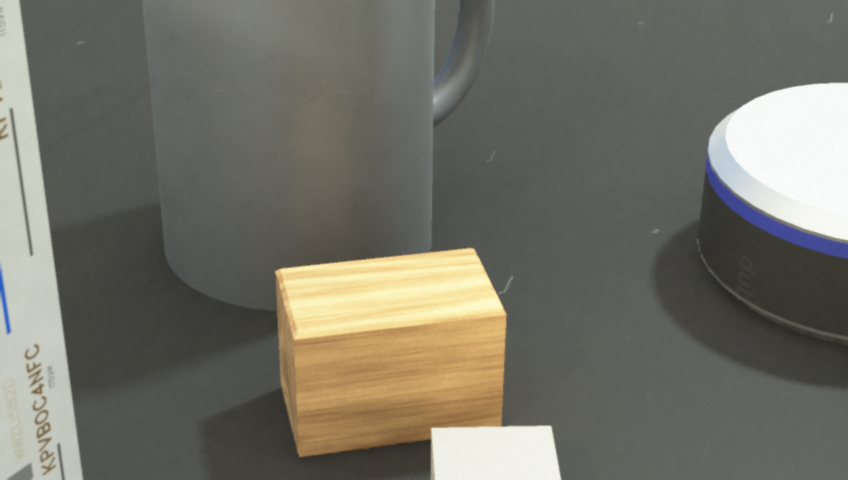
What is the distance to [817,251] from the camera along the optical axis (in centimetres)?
36.0

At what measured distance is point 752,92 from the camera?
496 mm

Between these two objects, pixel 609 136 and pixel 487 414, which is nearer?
pixel 487 414

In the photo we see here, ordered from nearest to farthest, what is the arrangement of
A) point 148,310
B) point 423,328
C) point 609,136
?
point 423,328 → point 148,310 → point 609,136

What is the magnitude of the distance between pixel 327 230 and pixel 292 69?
44 mm

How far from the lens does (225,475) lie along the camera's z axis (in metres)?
0.328

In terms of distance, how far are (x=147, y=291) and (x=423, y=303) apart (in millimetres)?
95

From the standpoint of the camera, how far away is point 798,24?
21.45 inches

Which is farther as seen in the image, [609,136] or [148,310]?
[609,136]

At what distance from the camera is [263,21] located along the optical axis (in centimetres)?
34.3

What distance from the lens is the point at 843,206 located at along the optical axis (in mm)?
360

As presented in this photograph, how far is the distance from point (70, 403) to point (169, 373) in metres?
0.125

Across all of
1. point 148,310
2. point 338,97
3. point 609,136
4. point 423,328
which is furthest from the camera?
point 609,136

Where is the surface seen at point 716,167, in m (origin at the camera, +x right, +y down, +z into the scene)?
(0.073, -0.018, 0.384)

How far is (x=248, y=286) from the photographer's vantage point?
38.1cm

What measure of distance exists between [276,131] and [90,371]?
0.234 feet

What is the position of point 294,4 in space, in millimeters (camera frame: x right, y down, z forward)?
(-29, -52, 341)

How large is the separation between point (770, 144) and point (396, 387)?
12.4 cm

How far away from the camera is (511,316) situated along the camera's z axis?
0.382 m

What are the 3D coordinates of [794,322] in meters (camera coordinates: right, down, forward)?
(0.090, 0.020, 0.372)

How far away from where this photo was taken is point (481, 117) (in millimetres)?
478

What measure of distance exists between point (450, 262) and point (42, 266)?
5.30 inches

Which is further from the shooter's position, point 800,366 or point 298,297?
point 800,366
